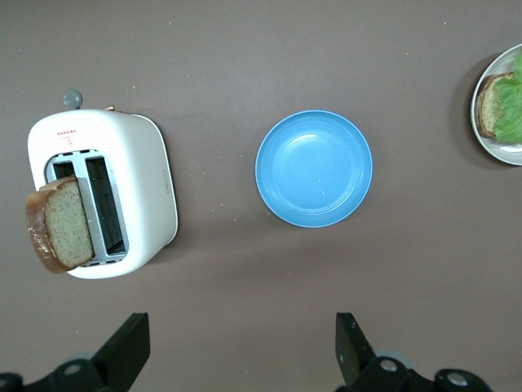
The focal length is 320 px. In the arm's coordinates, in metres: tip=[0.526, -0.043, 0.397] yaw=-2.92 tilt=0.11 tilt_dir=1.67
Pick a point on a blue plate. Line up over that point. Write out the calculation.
Blue plate: pixel (314, 167)
Going straight down, the gripper lands at: (260, 191)
Error right in the picture ≈ 0.094 m
Error up in the picture ≈ 0.038 m
Picture right, in the arm's axes = (cos(yaw), sin(yaw)) = (cos(-2.92), sin(-2.92)) = (-0.976, -0.220)
Picture up, in the arm's axes = (-sin(yaw), cos(yaw)) = (0.220, -0.976)
Move = error right × picture right + error up × picture up = 0.094 × (-0.976, -0.220) + 0.038 × (0.220, -0.976) = (-0.083, -0.058) m
New position = tip + move = (0.526, -0.043) + (-0.083, -0.058) = (0.443, -0.101) m
Distance to move = √((-0.083)² + (-0.058)²) = 0.101 m
Lined up before the move (within 0.02 m)? 0.101 ≥ 0.02, so no
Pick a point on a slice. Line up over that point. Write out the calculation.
Slice: pixel (55, 214)
Going straight down, the gripper lands at: (260, 191)
Error right in the picture ≈ -0.227 m
Error up in the picture ≈ 0.013 m (as if seen from straight overhead; perspective puts the point's pixel below the landing spot)
Picture right, in the arm's axes = (cos(yaw), sin(yaw)) = (cos(-2.92), sin(-2.92)) = (-0.976, -0.220)
Picture up, in the arm's axes = (-sin(yaw), cos(yaw)) = (0.220, -0.976)
Move = error right × picture right + error up × picture up = -0.227 × (-0.976, -0.220) + 0.013 × (0.220, -0.976) = (0.224, 0.037) m
New position = tip + move = (0.526, -0.043) + (0.224, 0.037) = (0.750, -0.006) m
Distance to move = √(0.224² + 0.037²) = 0.227 m
Lined up before the move (within 0.02 m)? 0.227 ≥ 0.02, so no
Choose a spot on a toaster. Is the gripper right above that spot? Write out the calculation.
Toaster: pixel (112, 150)
Going straight down, the gripper lands at: (260, 191)
Error right in the picture ≈ -0.180 m
Error up in the picture ≈ 0.080 m
Picture right, in the arm's axes = (cos(yaw), sin(yaw)) = (cos(-2.92), sin(-2.92)) = (-0.976, -0.220)
Picture up, in the arm's axes = (-sin(yaw), cos(yaw)) = (0.220, -0.976)
Move = error right × picture right + error up × picture up = -0.180 × (-0.976, -0.220) + 0.080 × (0.220, -0.976) = (0.193, -0.038) m
New position = tip + move = (0.526, -0.043) + (0.193, -0.038) = (0.719, -0.081) m
Distance to move = √(0.193² + (-0.038)²) = 0.197 m
Lined up (within 0.02 m)? 0.197 ≥ 0.02, so no
